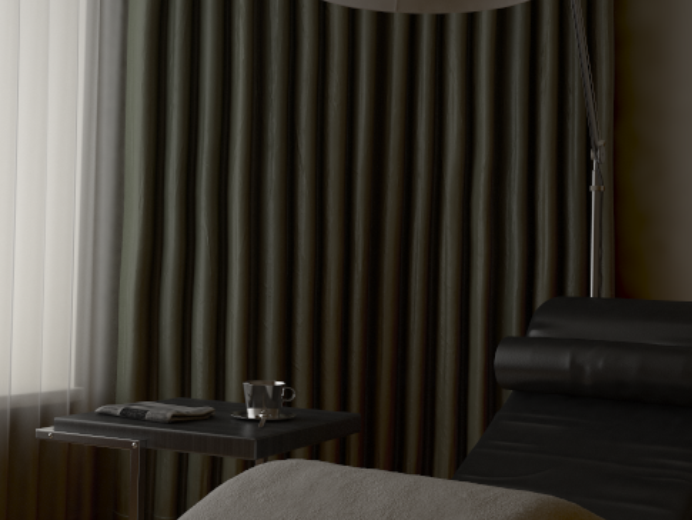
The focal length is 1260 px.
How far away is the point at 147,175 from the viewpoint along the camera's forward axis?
3.69m

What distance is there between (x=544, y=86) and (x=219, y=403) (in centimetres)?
152

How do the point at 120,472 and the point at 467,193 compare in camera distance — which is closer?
the point at 120,472

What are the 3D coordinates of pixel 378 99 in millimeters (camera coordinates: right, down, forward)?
(102, -501, 3910)

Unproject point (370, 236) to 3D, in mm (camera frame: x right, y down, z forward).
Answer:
(75, -74, 3929)

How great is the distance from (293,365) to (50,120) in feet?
3.31

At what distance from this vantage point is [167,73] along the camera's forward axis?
3721mm

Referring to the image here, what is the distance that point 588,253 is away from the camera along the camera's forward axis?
157 inches

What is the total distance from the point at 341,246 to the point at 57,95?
3.11ft

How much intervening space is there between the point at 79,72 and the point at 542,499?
2137 mm

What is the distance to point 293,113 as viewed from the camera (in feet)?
12.5

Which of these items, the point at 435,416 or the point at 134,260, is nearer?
the point at 134,260

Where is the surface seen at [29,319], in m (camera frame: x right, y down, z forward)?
(-0.88, 0.16, 3.49)

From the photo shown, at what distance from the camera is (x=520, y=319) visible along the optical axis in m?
3.89

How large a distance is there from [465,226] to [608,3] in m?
0.83

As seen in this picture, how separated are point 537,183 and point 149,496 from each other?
1.52 m

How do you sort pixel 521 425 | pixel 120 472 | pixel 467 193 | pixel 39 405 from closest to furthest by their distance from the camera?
pixel 521 425
pixel 39 405
pixel 120 472
pixel 467 193

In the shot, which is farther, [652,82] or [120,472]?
[652,82]

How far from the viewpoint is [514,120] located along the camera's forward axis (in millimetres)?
3913

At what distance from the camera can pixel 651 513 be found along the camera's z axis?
103 inches

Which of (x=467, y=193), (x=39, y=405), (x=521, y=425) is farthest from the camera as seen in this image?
(x=467, y=193)

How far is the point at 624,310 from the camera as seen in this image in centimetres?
311

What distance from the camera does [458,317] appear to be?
12.8 feet
